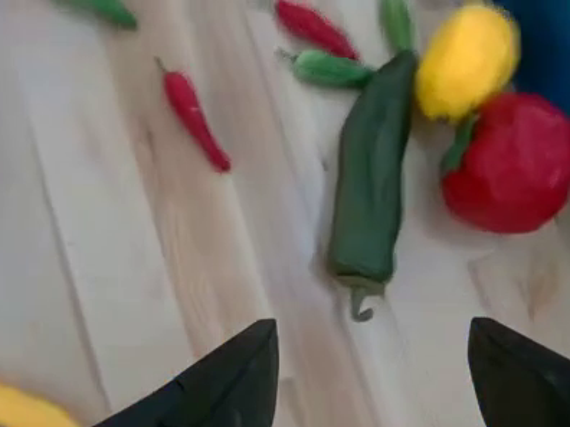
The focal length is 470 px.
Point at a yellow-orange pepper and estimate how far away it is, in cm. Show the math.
Pixel: (471, 59)
Endpoints: (439, 28), (490, 95)
Size in pixels = √((490 − 439)² + (95 − 28)²) = 84 px
Real size ≈ 4.5 cm
Distance = focal length × real size / size in pixels = 470 × 4.5 / 84 = 25.2 cm
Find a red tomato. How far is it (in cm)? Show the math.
Pixel: (508, 186)
Endpoints: (483, 229), (551, 105)
Size in pixels = √((551 − 483)² + (229 − 105)²) = 141 px
Real size ≈ 6.5 cm
Distance = focal length × real size / size in pixels = 470 × 6.5 / 141 = 21.7 cm
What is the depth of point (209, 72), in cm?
25.1
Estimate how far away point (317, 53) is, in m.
0.251
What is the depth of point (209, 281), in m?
0.238
